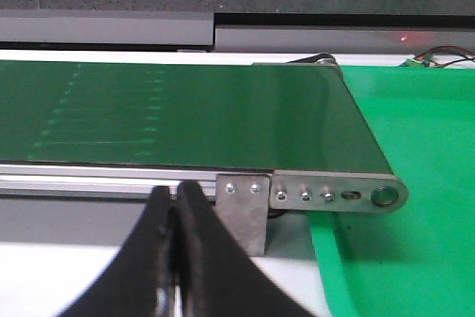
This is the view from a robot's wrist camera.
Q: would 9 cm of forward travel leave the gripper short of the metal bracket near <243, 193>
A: Yes
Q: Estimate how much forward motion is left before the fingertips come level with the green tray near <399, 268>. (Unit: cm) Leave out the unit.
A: 15
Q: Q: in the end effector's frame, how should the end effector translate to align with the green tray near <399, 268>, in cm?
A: right: 15 and down: 15
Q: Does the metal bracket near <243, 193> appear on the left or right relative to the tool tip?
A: right
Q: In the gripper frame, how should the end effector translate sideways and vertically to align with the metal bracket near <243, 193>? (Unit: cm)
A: right: 4 and down: 9
